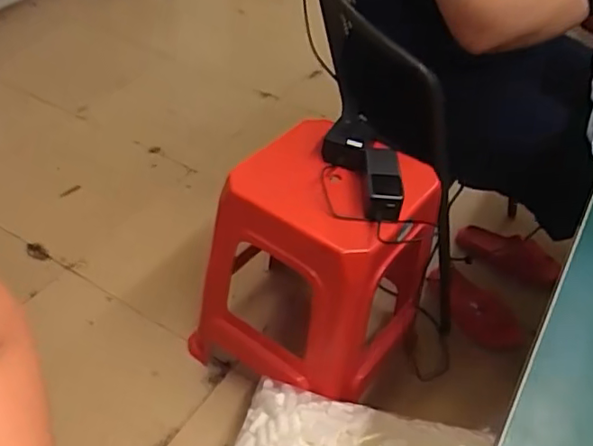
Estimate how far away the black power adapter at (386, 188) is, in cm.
97.6
